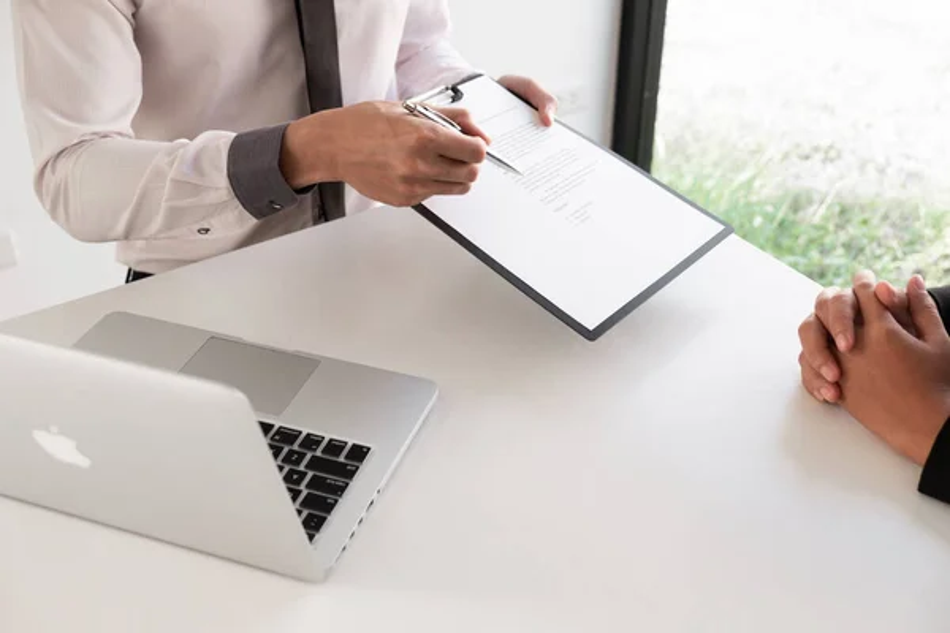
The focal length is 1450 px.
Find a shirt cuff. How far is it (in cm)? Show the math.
Location: (260, 171)
Opposite edges: (252, 130), (266, 216)
Size in pixels = sqrt((266 - 252)^2 + (216 - 130)^2) = 87 px
True size: about 8.2 cm
Distance = focal length * true size / size in pixels = 1450 * 8.2 / 87 = 136.7 cm
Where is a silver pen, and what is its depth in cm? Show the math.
Location: (456, 127)
Opposite edges: (402, 102), (523, 174)
Size in pixels = sqrt((523 - 402)^2 + (174 - 102)^2) = 141 px
True size: about 13.1 cm
Distance = focal length * true size / size in pixels = 1450 * 13.1 / 141 = 134.7 cm
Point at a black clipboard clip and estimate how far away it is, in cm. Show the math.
Location: (440, 95)
Opposite edges: (407, 100), (464, 94)
Size in pixels = sqrt((464 - 407)^2 + (100 - 94)^2) = 57 px
True size: about 5.8 cm
Distance = focal length * true size / size in pixels = 1450 * 5.8 / 57 = 147.5 cm
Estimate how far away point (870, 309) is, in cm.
131.2
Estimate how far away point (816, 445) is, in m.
1.250
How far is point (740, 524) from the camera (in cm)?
117.2
